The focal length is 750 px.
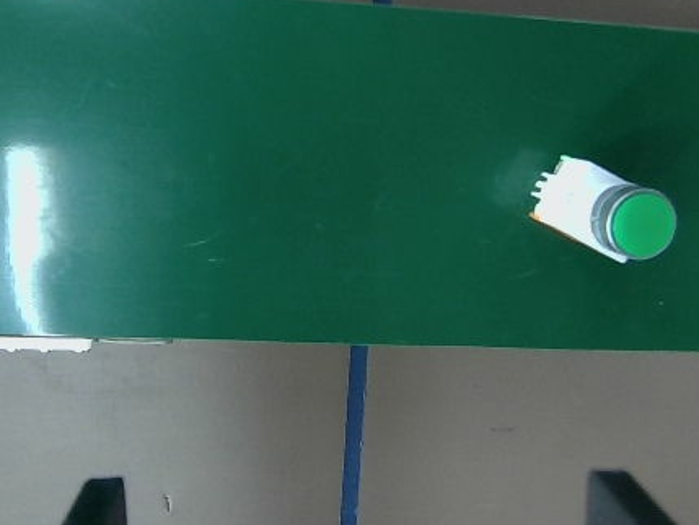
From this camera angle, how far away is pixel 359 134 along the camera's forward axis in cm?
32.4

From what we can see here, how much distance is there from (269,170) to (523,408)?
0.723 feet

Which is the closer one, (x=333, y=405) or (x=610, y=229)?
(x=610, y=229)

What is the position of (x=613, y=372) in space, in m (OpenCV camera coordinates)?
(0.151, 0.063, 0.451)

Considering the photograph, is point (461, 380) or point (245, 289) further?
point (461, 380)

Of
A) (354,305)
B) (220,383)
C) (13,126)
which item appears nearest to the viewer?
(13,126)

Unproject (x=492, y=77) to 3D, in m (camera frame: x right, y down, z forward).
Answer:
(0.062, -0.080, 0.328)

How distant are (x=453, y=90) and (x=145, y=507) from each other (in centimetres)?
27.9

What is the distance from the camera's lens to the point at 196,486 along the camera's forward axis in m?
0.42

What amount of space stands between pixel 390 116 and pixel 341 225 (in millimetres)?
52

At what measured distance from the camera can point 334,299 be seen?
0.34m

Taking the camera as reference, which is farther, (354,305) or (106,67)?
(354,305)

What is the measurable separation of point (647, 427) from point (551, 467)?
0.06 metres

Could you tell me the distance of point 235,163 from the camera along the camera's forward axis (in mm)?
318

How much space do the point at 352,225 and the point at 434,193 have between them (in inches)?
1.53

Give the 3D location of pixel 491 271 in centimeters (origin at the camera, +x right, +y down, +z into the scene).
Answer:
(6.4, 0.4, 34.6)

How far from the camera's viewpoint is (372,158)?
1.072 feet

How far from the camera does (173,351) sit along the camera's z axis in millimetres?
403

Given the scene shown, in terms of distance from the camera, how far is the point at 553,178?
1.122ft

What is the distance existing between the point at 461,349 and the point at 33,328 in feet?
0.75

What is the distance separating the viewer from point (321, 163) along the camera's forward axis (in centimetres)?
32.4

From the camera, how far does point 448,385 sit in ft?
1.43

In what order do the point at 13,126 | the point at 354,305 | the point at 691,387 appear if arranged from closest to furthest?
1. the point at 13,126
2. the point at 354,305
3. the point at 691,387
